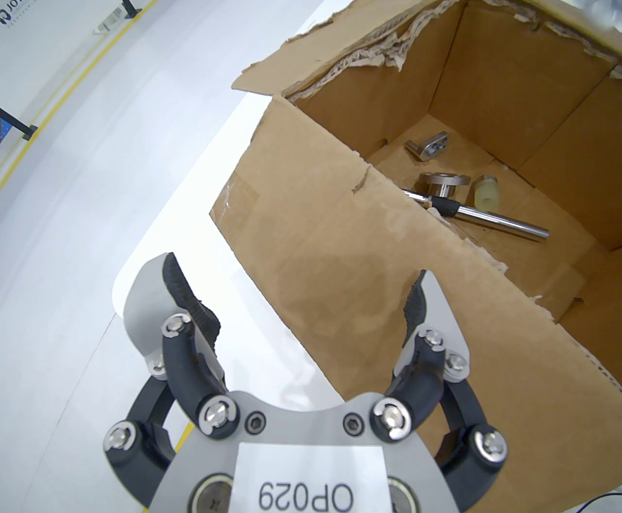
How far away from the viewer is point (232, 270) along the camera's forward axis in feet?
0.995

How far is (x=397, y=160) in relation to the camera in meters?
0.295

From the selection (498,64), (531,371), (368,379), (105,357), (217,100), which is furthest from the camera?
(217,100)

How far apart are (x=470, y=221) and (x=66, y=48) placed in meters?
3.089

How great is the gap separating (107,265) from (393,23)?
1442 millimetres

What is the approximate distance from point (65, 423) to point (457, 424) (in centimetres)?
154.9

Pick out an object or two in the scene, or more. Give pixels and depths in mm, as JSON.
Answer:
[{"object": "small metal bracket", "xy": [429, 145], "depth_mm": 296}, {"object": "pale plastic cylinder", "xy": [485, 191], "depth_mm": 266}, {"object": "metal rod", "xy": [492, 218], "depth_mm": 249}, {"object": "round metal flange", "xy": [443, 182], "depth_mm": 263}]

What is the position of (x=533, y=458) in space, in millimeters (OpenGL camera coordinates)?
(103, -87, -89)

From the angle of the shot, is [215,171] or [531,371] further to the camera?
[215,171]

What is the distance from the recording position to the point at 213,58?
1484 mm

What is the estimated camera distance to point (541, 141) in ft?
0.725

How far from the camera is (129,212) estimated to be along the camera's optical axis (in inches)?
47.56

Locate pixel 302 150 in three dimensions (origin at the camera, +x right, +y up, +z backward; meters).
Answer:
(0.001, 0.066, -0.137)

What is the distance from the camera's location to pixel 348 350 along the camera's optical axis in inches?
4.93

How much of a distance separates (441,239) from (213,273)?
27.2 cm

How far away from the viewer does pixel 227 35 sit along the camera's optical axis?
153.9cm

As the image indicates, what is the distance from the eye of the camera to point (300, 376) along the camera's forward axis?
24.9cm

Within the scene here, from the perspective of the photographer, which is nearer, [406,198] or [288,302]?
[406,198]
